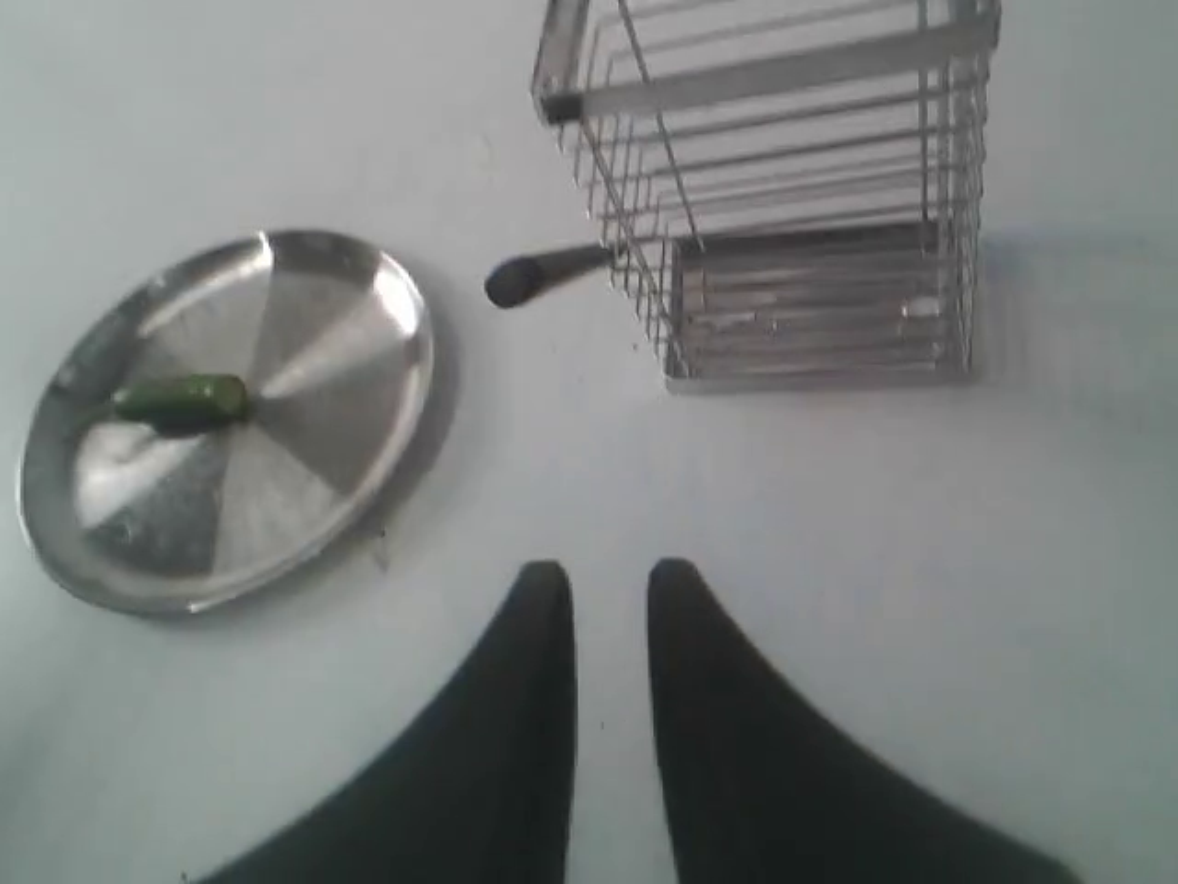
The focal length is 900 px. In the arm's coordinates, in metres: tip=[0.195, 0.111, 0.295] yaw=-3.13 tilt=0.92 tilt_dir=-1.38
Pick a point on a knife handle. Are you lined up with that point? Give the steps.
Knife handle: at (543, 275)
Spot straight below the gripper: (735, 856)
Offset right in the image ≈ -0.093 m
Offset up in the image ≈ 0.319 m
Image right, in the arm's axes = (cos(yaw), sin(yaw)) = (cos(-3.13), sin(-3.13)) = (-1.000, -0.012)
Image up, in the arm's axes = (-sin(yaw), cos(yaw)) = (0.012, -1.000)
Move = offset right × image right + offset up × image up = -0.093 × (-1.000, -0.012) + 0.319 × (0.012, -1.000) = (0.097, -0.318) m
Target = tip + move = (0.195, 0.111) + (0.097, -0.318) = (0.292, -0.207) m
Distance to move = √(0.097² + (-0.318)²) = 0.332 m
Lined up (within 0.02 m)? 0.332 ≥ 0.02, so no
